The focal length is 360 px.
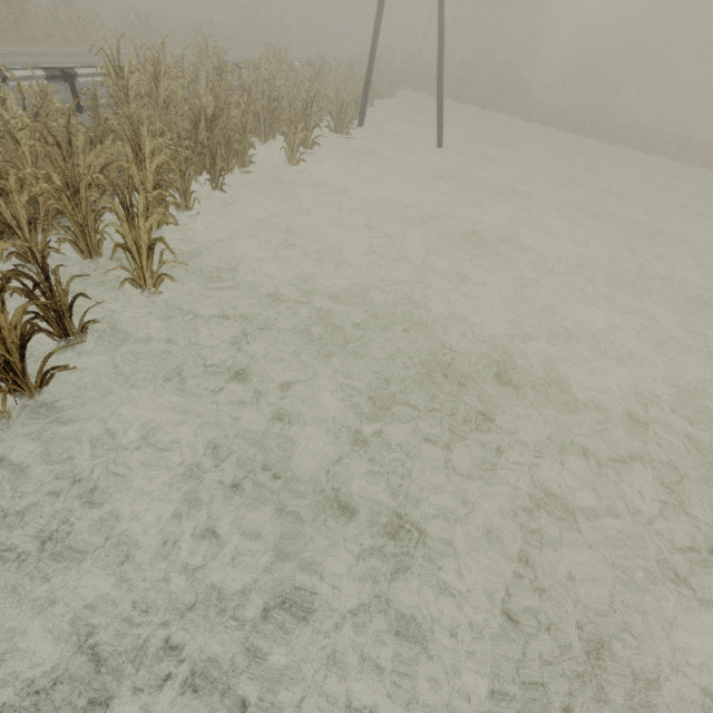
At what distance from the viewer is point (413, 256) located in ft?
26.1

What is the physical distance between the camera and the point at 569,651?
291cm

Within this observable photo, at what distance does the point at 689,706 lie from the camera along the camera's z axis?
2.78 metres

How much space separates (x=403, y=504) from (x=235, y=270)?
4693mm

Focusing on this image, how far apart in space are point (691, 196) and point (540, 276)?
18.8m

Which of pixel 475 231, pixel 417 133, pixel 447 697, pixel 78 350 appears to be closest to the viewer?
pixel 447 697

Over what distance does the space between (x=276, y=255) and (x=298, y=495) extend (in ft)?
15.7

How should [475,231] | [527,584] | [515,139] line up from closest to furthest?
[527,584]
[475,231]
[515,139]

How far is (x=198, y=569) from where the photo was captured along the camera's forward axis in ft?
9.30

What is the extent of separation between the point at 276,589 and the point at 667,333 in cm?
882

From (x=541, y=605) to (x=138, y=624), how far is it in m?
3.24

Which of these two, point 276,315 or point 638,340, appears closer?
point 276,315

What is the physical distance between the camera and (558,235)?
35.9 ft

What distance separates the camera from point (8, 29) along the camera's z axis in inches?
626

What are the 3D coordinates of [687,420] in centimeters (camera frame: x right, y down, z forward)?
(505, 98, 543)

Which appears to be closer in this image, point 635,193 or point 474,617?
point 474,617

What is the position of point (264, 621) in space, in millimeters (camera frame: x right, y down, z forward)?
(-689, 1984, 2674)

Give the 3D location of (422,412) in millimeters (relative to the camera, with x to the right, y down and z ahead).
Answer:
(844, 716, 4539)

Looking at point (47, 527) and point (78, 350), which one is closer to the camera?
point (47, 527)

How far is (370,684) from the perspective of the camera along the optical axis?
2.52 m
